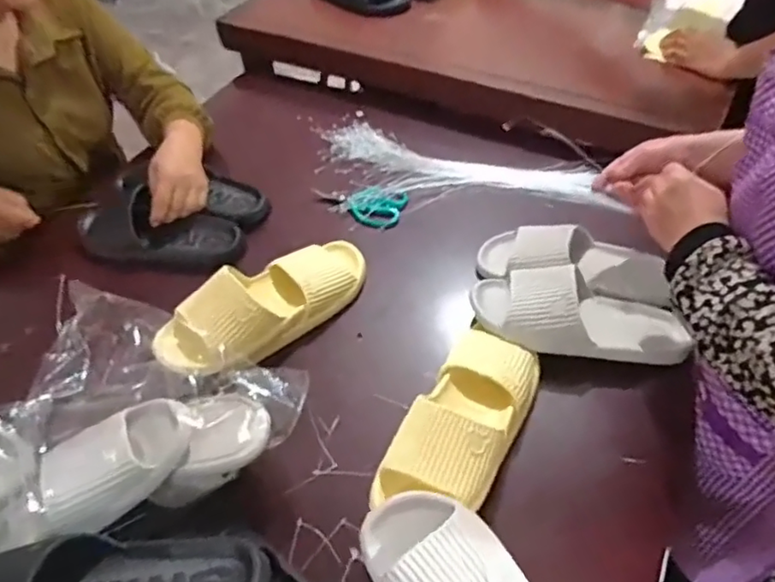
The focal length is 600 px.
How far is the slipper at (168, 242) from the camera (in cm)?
88.2
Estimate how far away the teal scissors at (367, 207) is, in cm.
92.9
